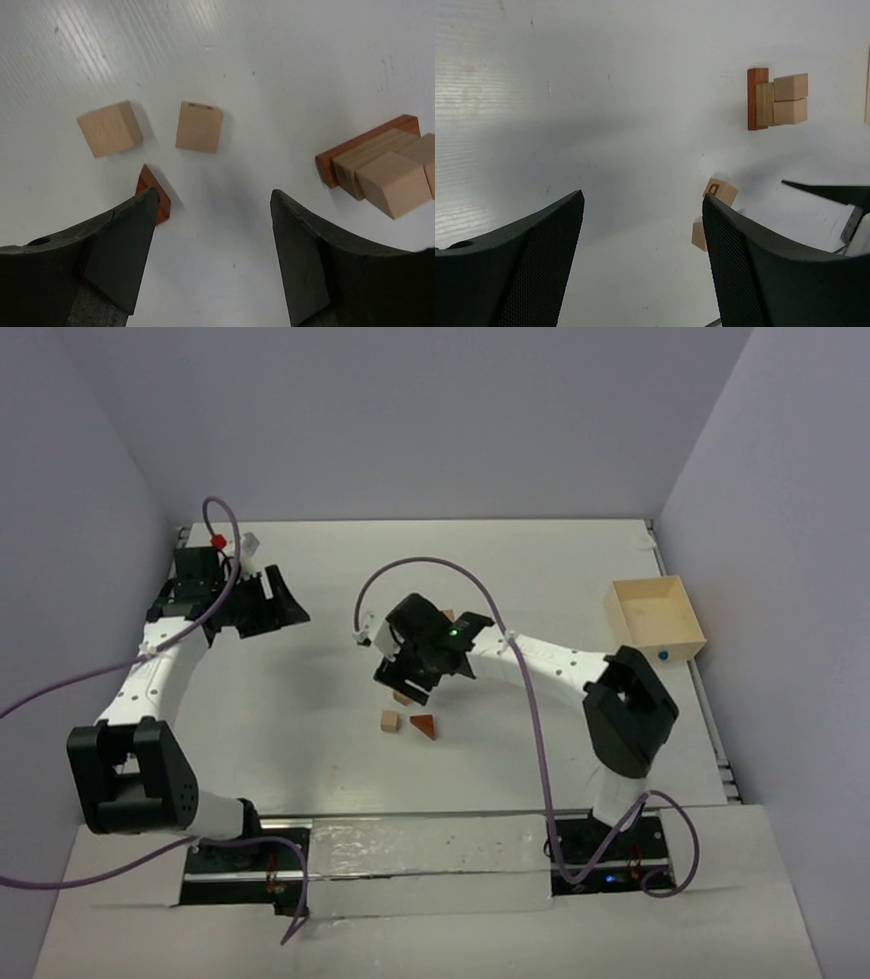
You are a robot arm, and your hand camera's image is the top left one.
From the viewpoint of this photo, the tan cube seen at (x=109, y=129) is 0.179 m away.
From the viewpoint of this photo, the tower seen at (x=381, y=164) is 0.189 m away.
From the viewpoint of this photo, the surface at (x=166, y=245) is 0.251 m away.
